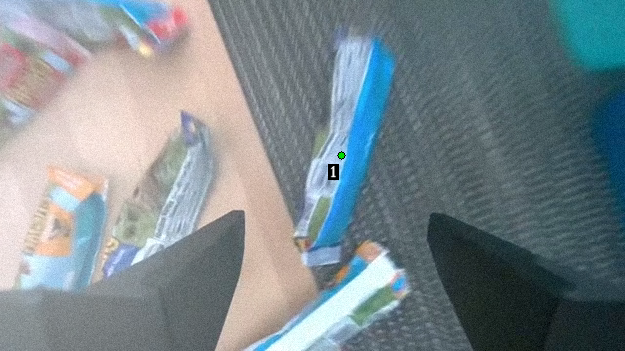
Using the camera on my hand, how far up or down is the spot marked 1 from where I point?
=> up 7 millimetres
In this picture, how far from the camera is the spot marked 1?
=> approximately 166 millimetres
